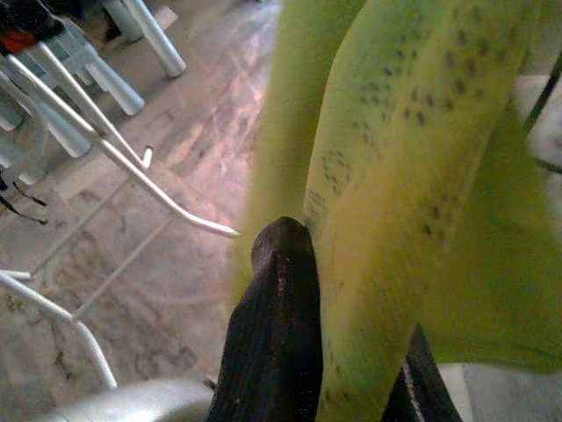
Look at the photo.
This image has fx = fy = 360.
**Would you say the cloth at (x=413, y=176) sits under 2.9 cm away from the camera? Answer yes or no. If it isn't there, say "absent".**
no

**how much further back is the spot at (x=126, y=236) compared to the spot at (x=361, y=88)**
Estimated 95.9 cm.

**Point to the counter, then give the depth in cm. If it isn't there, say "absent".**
absent

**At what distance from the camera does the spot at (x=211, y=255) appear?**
About 92.4 cm from the camera.

